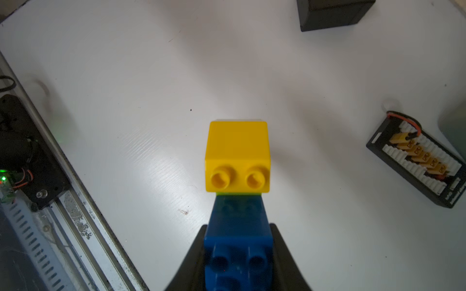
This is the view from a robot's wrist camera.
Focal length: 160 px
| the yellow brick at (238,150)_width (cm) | 3 |
